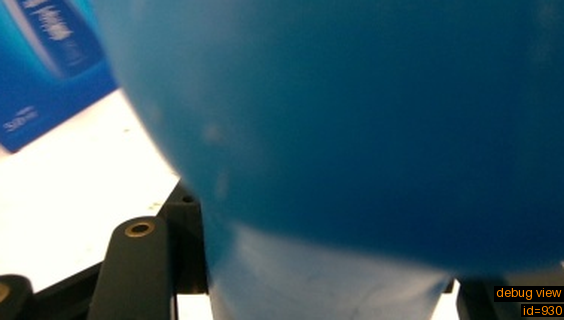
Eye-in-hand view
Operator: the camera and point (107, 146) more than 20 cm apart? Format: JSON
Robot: {"answer": true}
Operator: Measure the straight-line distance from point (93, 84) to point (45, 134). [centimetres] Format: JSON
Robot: {"answer_cm": 8.5}
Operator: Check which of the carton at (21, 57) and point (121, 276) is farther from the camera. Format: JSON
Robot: {"answer": "carton at (21, 57)"}
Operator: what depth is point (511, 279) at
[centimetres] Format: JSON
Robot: {"answer_cm": 6.2}
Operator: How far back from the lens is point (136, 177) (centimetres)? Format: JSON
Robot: {"answer_cm": 33.2}
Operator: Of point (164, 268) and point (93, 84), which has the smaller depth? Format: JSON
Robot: {"answer": "point (164, 268)"}
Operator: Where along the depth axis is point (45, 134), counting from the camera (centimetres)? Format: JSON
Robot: {"answer_cm": 38.4}
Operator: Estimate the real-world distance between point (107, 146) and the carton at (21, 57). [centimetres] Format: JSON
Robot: {"answer_cm": 12.5}
